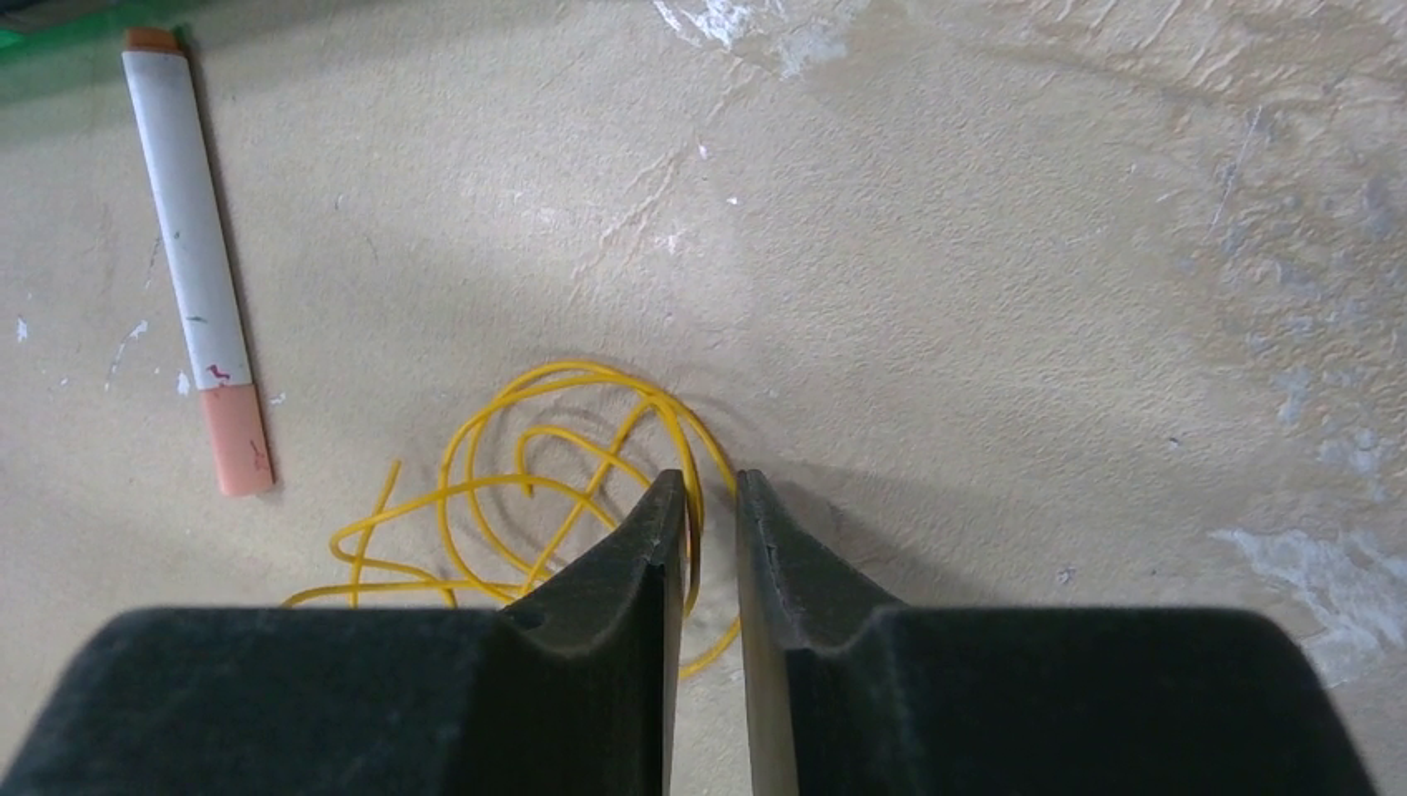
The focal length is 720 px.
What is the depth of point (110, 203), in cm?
20.7
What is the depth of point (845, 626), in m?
0.071
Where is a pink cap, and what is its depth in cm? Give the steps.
Location: (226, 402)
Edges: (227, 387), (248, 493)
Apparent span = sqrt((248 - 227)^2 + (493 - 387)^2) = 108 px
True span: about 3.0 cm
Distance from the camera = focal length * true span / apparent span = 720 * 3.0 / 108 = 20.0 cm
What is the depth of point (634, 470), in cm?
16.6
